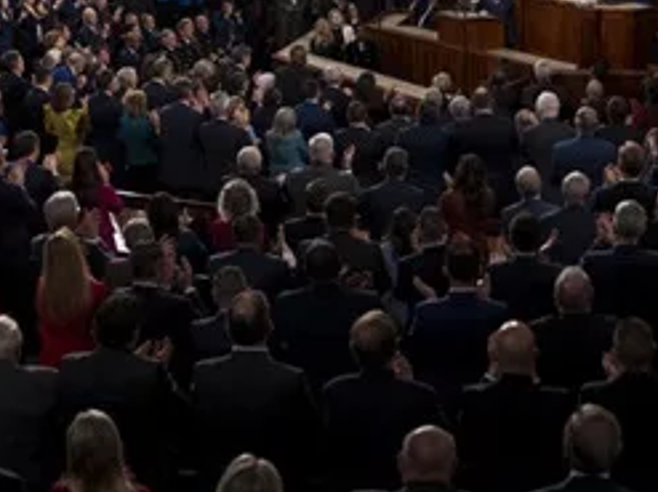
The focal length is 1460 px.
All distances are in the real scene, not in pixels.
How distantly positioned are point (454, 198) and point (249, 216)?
2154 millimetres

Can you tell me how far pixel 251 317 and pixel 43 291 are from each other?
1542mm

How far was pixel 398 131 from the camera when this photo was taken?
11.6 m

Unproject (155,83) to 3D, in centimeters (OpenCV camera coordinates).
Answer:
(-166, -156, 1387)

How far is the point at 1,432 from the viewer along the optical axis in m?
5.82

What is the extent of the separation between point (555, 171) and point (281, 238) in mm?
2331

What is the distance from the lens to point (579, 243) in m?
8.47

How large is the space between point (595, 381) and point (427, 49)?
13.2 metres

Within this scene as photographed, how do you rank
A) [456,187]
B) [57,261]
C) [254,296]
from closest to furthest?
[254,296], [57,261], [456,187]

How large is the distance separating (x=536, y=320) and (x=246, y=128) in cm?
582

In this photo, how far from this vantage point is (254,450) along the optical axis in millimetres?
5760

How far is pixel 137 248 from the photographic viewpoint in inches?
265

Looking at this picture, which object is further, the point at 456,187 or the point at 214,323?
the point at 456,187

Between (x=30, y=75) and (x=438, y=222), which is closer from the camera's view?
(x=438, y=222)

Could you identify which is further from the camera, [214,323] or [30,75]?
[30,75]

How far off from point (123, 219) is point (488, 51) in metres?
8.80

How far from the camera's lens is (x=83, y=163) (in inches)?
385

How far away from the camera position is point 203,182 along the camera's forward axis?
12502mm

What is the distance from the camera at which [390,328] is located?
5.50 metres

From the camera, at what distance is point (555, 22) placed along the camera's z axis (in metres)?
17.5

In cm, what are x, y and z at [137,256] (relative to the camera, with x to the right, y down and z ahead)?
(-89, 5, 673)

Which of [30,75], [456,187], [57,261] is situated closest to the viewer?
[57,261]

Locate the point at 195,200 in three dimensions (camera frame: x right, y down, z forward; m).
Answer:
(-1.14, -0.39, 12.48)
